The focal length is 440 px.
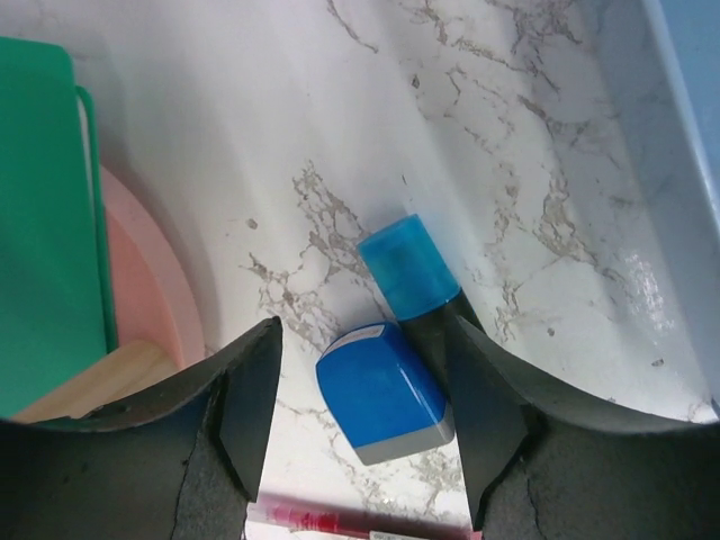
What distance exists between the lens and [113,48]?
17.1 cm

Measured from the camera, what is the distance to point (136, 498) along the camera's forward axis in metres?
0.059

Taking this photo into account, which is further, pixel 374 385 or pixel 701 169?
pixel 374 385

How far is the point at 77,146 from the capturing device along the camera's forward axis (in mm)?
151

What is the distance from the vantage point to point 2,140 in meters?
0.157

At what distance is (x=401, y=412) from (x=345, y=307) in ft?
0.156

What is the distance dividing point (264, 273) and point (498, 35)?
0.125 metres

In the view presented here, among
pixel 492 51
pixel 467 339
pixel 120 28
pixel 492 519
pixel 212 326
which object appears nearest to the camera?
pixel 492 519

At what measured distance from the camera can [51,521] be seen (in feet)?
0.152

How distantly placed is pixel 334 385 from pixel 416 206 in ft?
0.253

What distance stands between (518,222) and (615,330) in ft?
0.178

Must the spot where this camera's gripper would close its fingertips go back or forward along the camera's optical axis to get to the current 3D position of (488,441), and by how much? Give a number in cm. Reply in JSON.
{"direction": "back", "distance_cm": 5.3}

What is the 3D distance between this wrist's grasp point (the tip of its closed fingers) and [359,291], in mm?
34

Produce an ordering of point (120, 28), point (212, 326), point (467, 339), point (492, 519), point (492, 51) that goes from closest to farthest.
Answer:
point (492, 519)
point (467, 339)
point (492, 51)
point (120, 28)
point (212, 326)

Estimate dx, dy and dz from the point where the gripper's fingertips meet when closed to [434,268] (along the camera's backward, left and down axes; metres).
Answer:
(-0.008, -0.026, -0.020)

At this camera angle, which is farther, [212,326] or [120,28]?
[212,326]

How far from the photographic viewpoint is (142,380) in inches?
6.55

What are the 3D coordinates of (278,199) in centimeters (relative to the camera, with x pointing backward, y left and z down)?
(-17.6, 3.5, -2.9)

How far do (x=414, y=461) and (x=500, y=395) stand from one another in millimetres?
134

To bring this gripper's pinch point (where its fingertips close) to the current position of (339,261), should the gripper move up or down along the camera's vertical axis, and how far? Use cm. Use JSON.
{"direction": "up", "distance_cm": 2.3}

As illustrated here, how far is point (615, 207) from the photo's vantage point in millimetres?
146

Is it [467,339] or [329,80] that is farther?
[329,80]

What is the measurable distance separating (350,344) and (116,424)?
112 millimetres

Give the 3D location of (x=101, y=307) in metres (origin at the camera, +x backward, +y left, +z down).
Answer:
(-0.176, 0.106, 0.015)

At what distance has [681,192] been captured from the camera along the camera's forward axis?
5.43 inches

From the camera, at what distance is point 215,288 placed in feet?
0.652

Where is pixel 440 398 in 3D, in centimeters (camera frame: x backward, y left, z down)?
(-17.1, -2.9, 4.9)
